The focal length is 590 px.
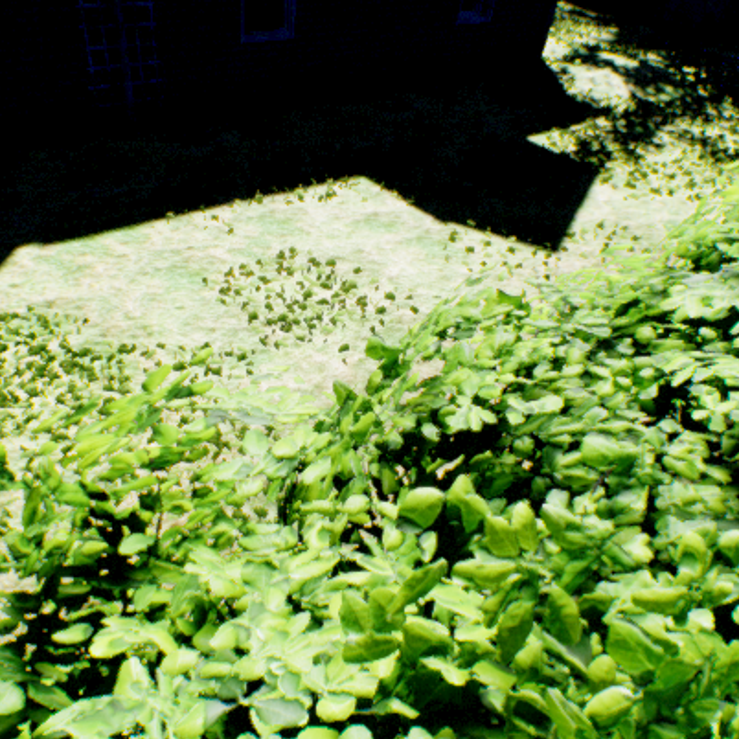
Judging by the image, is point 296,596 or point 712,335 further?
point 712,335

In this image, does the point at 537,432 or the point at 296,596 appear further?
the point at 537,432

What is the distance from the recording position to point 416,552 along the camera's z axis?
162 cm

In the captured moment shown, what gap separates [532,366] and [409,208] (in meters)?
5.67

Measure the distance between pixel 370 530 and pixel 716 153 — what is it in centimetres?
1128

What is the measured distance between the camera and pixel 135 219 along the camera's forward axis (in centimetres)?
658

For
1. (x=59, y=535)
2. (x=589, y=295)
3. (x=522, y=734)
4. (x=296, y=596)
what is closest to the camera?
(x=522, y=734)

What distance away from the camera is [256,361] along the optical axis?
16.6 ft

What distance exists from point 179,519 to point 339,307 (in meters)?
2.69

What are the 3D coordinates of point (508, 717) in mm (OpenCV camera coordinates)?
(236, 606, 1099)

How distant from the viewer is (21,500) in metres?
3.75

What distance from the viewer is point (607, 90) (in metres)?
12.4

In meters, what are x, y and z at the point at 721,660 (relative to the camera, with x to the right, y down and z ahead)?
(0.63, 0.52, 1.17)

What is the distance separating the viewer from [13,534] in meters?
1.50

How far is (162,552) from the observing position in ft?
6.19

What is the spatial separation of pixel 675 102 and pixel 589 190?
5354 mm

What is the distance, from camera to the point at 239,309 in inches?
220

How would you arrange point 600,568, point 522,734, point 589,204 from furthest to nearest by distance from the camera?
point 589,204, point 600,568, point 522,734

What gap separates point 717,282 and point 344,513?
6.23ft

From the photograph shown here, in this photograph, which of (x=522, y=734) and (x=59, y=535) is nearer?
(x=522, y=734)

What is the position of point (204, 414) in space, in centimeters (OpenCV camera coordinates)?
(-129, 34, 450)

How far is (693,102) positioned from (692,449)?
13.1 m

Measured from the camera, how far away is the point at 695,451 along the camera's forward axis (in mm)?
2011
